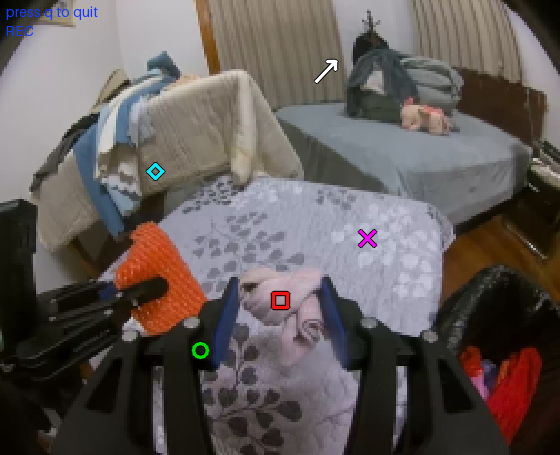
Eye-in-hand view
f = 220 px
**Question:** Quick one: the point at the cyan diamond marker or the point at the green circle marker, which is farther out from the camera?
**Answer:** the point at the cyan diamond marker

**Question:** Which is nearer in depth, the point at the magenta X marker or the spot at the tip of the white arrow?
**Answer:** the point at the magenta X marker

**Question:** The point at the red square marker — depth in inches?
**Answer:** 4.2 in

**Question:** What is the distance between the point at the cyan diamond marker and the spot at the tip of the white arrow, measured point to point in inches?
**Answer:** 100.4 in

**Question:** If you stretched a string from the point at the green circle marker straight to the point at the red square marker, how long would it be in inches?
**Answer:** 2.0 in

